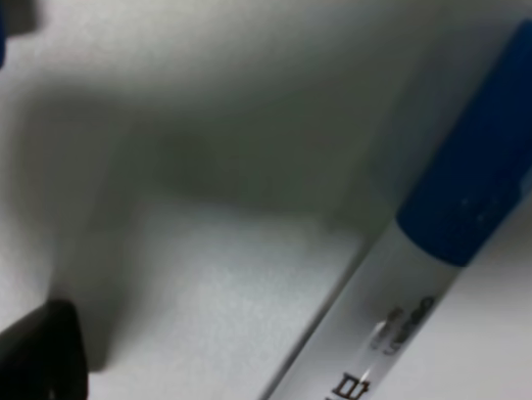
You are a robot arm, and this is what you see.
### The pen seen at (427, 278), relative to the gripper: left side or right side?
Right.

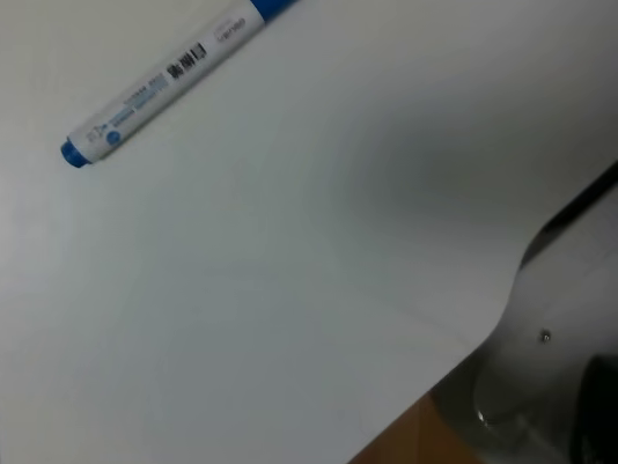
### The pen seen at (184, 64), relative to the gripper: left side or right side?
Left.

